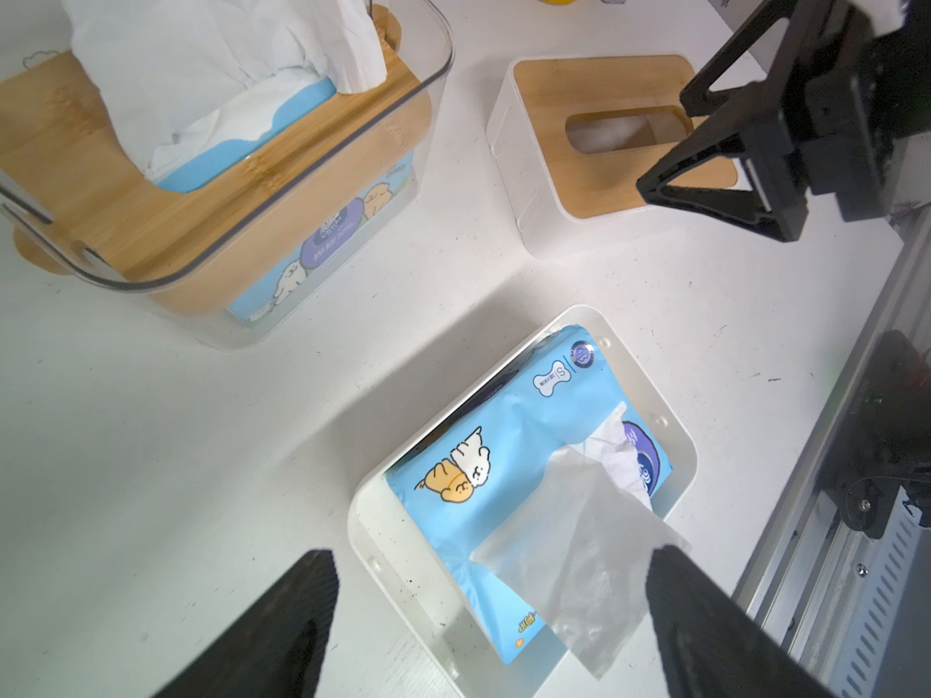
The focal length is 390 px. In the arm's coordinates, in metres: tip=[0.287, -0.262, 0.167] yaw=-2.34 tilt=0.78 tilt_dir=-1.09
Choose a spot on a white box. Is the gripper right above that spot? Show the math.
White box: pixel (391, 546)
Spot straight below the gripper: (435, 514)
Offset right in the image ~ -0.015 m
Offset up in the image ~ -0.025 m
Image right, in the arm's axes = (cos(yaw), sin(yaw)) = (cos(-2.34), sin(-2.34)) = (-0.696, -0.718)
Image up, in the arm's axes = (-sin(yaw), cos(yaw)) = (0.718, -0.696)
Move = offset right * image right + offset up * image up = -0.015 * (-0.696, -0.718) + (-0.025) * (0.718, -0.696) = (-0.008, 0.028) m
Goal = tip + move = (0.287, -0.262) + (-0.008, 0.028) = (0.279, -0.234) m
Length of the move = sqrt((-0.008)**2 + 0.028**2) = 0.029 m
Lined up (within 0.02 m)? 0.029 >= 0.02, so no
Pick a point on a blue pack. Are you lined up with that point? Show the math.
Blue pack: pixel (469, 476)
Spot straight below the gripper: (435, 514)
Offset right in the image ~ 0.014 m
Offset up in the image ~ 0.015 m
Image right, in the arm's axes = (cos(yaw), sin(yaw)) = (cos(-2.34), sin(-2.34)) = (-0.696, -0.718)
Image up, in the arm's axes = (-sin(yaw), cos(yaw)) = (0.718, -0.696)
Move = offset right * image right + offset up * image up = 0.014 * (-0.696, -0.718) + 0.015 * (0.718, -0.696) = (0.001, -0.020) m
Goal = tip + move = (0.287, -0.262) + (0.001, -0.020) = (0.288, -0.282) m
Length of the move = sqrt(0.001**2 + (-0.020)**2) = 0.02002 m
Lined up (within 0.02 m)? 0.02002 >= 0.02, so no
